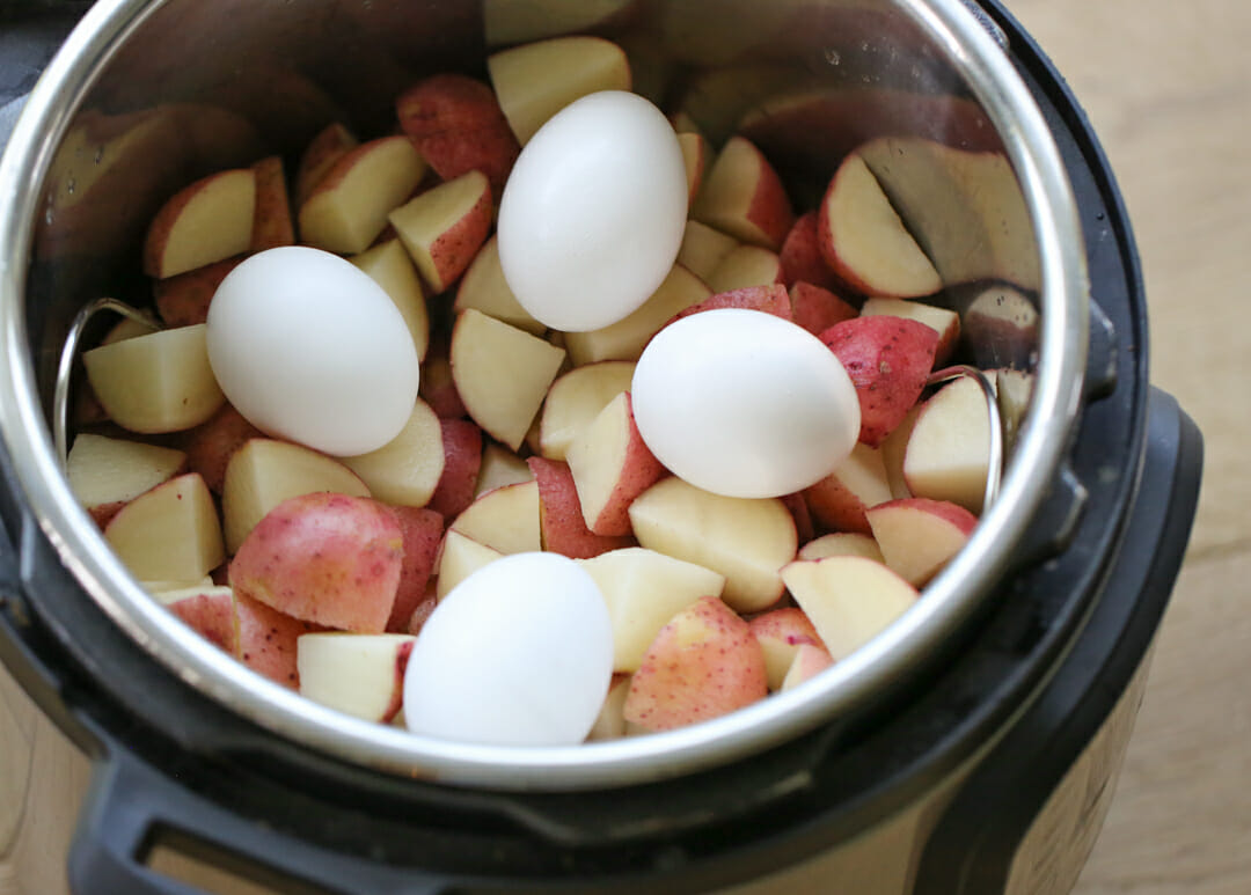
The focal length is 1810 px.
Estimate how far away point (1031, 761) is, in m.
0.35
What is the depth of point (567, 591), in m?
0.37
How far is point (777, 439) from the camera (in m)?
0.40
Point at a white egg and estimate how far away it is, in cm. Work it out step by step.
Location: (594, 213)
Opposite edges: (554, 328), (631, 95)
Apparent size = sqrt((631 - 554)**2 + (328 - 95)**2) = 245 px
Real size ~ 5.8 cm
Depth = focal length * real size / apparent size = 1810 * 5.8 / 245 = 42.8 cm
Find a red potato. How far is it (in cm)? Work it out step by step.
Location: (324, 562)
Opposite edges: (235, 554), (402, 566)
Apparent size = sqrt((402 - 235)**2 + (566 - 554)**2) = 167 px
Real size ~ 3.7 cm
Depth = focal length * real size / apparent size = 1810 * 3.7 / 167 = 40.1 cm
